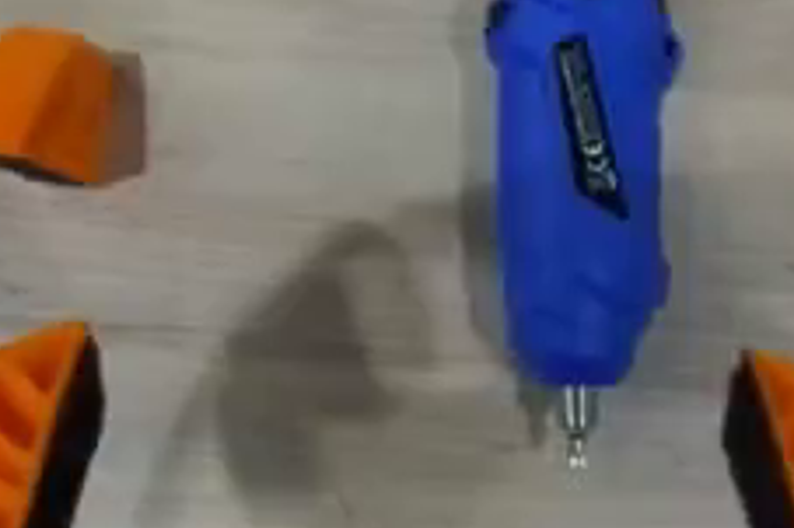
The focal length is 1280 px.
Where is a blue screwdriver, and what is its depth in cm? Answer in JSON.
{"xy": [585, 50], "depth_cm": 34.7}
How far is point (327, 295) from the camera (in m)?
0.39
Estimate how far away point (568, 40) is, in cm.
34.8
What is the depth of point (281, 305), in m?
0.39
